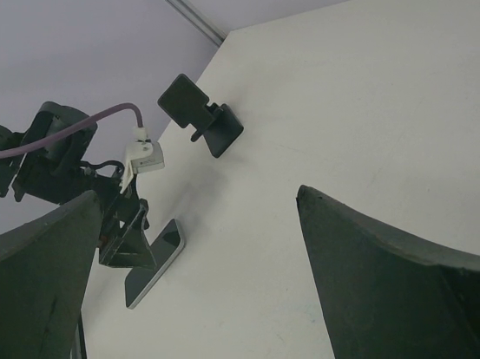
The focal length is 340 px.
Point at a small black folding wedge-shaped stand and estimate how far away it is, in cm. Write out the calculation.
Position in the image: (183, 101)
Opposite edges: (170, 86), (231, 143)
Apparent size = √((231 - 170)² + (143 - 86)²) = 83 px
Real size ≈ 13.7 cm
Depth = focal length × real size / apparent size = 340 × 13.7 / 83 = 56.1 cm
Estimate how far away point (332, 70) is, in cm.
45.7
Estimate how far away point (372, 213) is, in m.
0.301
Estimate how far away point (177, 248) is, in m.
0.500
